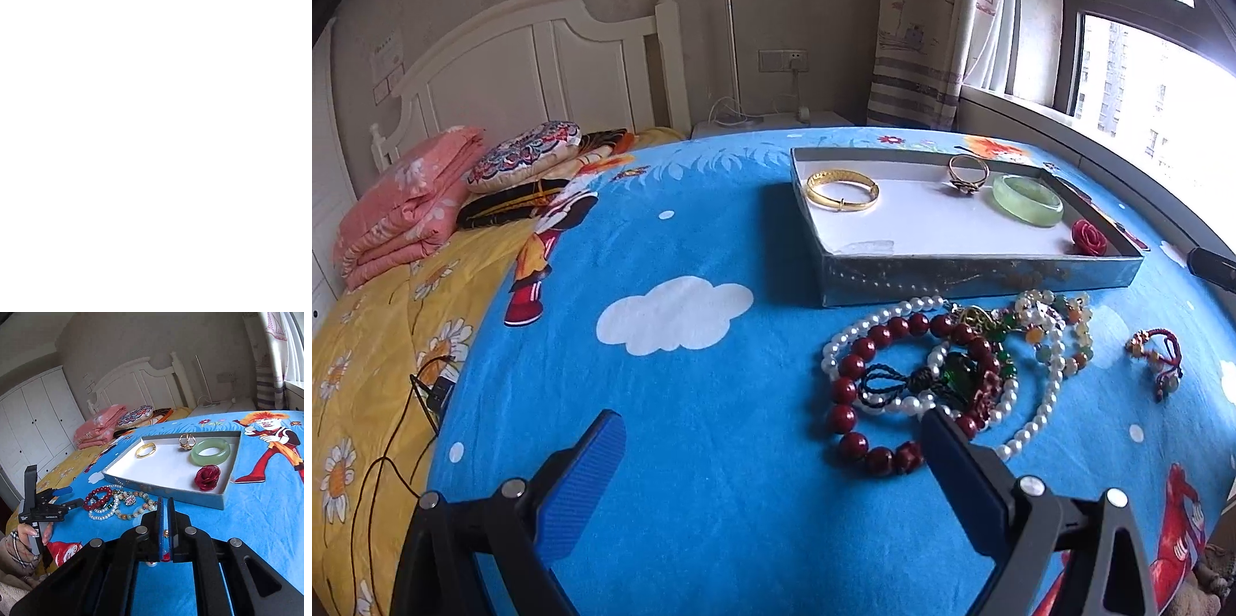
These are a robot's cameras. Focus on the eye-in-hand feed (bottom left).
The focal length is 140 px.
dist point <140, 372> to the red rose ornament at pixel <207, 478> in centimetres? 145.6 centimetres
Tell me the distance from the camera to the red rose ornament at pixel <207, 478>. Give it in centimetres. 19.9 centimetres
Which is the more distant of point <221, 428> and point <159, 419>? Point <159, 419>
Between point <107, 386> and point <270, 431>, how far is it in centimetres? 181.5 centimetres
